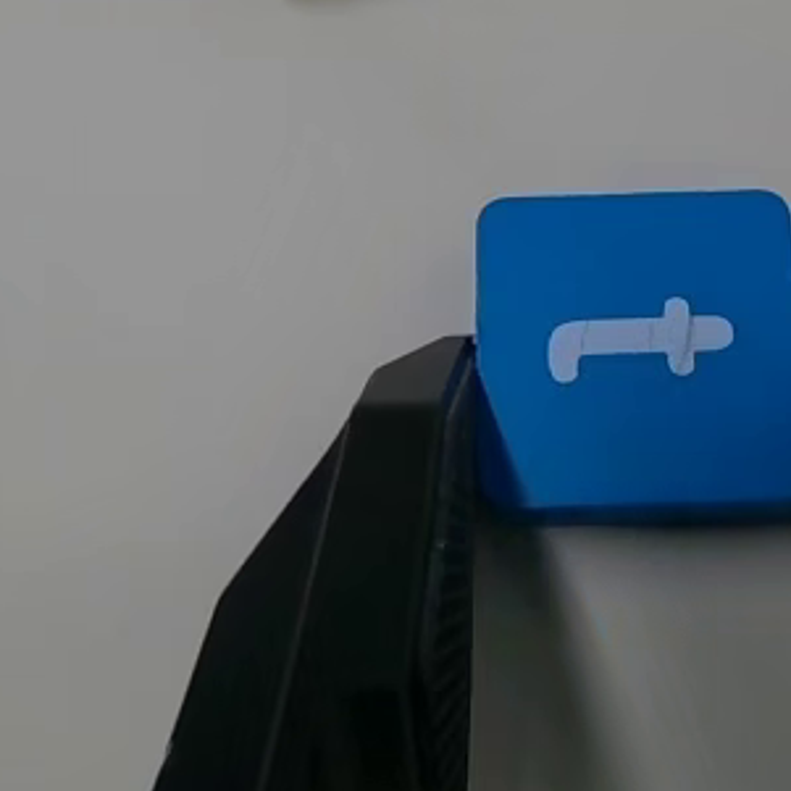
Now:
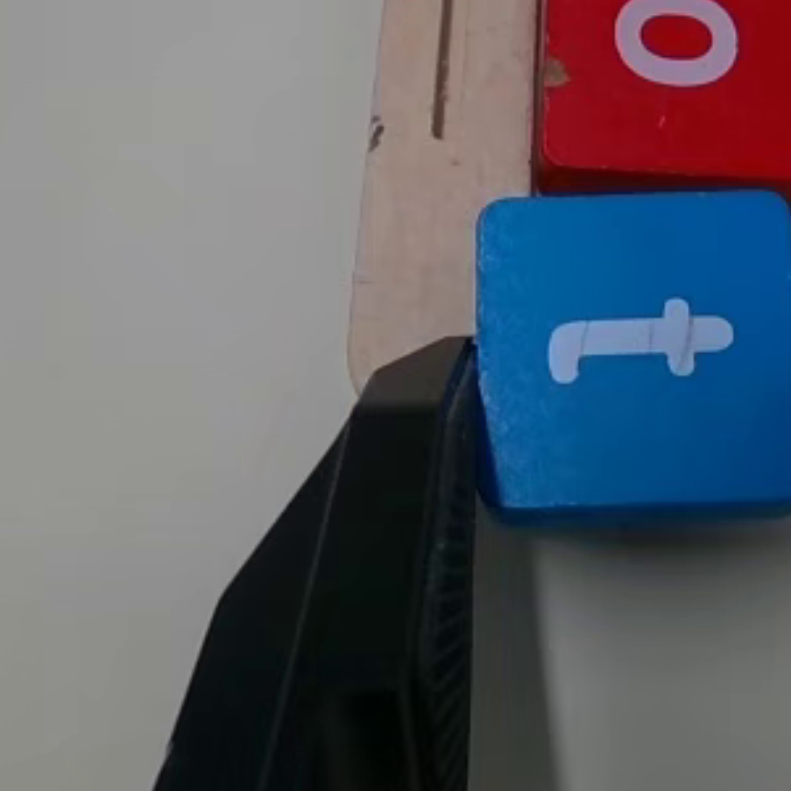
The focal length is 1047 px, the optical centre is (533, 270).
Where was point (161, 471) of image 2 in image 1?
[80, 105]
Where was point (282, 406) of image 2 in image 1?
[174, 27]
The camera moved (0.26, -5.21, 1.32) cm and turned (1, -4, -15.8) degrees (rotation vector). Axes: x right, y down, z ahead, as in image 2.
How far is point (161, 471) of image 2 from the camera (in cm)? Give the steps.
In image 1: (80, 105)
Lens distortion: small
Without the rotation = (80, 105) rotated by (-1, 4, 15.8) degrees = (222, 24)
Shift in y = 24 − 471 = -447 px
Pixels from centre = 24 − 270 = -246 px
Depth = (focal length × move down − pixels from centre × move ahead) ÷ shift = (1047 × (-5.21) − (-246) × 1.32) ÷ (-447) = (-5454.87 − (-324.72)) ÷ (-447) = -5130.15 ÷ (-447) = 11.5 cm
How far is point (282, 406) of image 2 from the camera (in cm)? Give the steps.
In image 1: (174, 27)
Lens distortion: small
Without the rotation = (174, 27) rotated by (-1, 4, 15.8) degrees = (329, -26)
Shift in y = -26 − 406 = -432 px
Pixels from centre = -26 − 270 = -296 px
Depth = (focal length × move down − pixels from centre × move ahead) ÷ shift = (1047 × (-5.21) − (-296) × 1.32) ÷ (-432) = (-5454.87 − (-390.72)) ÷ (-432) = -5064.15 ÷ (-432) = 11.7 cm
